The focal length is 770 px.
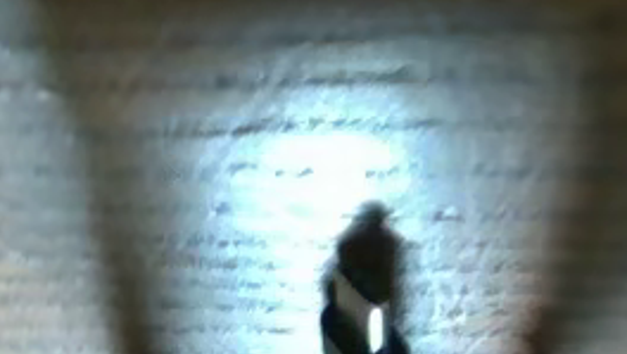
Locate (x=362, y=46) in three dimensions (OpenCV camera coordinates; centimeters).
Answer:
(0.4, -1.0, 6.1)

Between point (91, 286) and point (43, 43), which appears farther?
point (91, 286)

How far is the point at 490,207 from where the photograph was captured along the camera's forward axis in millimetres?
74

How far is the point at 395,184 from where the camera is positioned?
0.236 feet

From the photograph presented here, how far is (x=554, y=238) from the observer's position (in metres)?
0.08

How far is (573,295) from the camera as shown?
0.08m

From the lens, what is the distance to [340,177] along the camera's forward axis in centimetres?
7.1

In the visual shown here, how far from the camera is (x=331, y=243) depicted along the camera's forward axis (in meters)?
0.08

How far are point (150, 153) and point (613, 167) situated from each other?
1.65 inches

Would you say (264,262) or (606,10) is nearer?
(606,10)

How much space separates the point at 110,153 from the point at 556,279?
0.05 m

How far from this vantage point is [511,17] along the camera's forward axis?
60 millimetres

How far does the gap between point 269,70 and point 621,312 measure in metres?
0.05

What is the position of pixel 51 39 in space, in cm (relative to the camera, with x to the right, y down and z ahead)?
(-2.1, -1.1, 6.1)

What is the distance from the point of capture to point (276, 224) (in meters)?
0.08

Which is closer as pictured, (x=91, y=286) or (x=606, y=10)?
(x=606, y=10)

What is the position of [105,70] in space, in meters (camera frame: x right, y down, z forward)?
(-0.017, -0.009, 0.063)

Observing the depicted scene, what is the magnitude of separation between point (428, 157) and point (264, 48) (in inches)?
0.73

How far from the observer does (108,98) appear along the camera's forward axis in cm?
6.5
